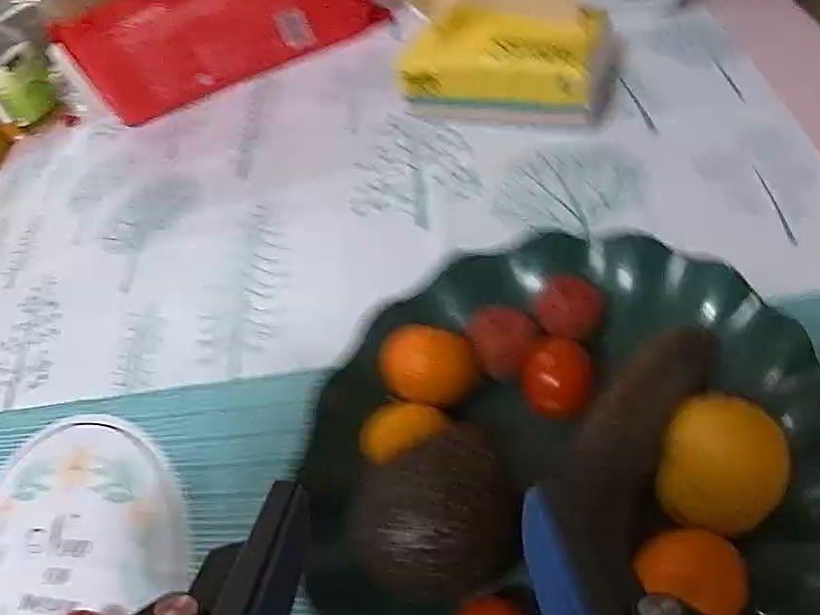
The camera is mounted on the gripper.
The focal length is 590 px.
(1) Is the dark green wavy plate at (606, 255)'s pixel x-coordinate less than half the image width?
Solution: No
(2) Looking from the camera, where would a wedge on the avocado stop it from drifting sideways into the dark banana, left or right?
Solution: Right
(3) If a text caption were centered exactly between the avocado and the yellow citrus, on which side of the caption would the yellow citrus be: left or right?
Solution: Right
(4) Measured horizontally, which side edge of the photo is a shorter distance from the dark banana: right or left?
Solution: Right
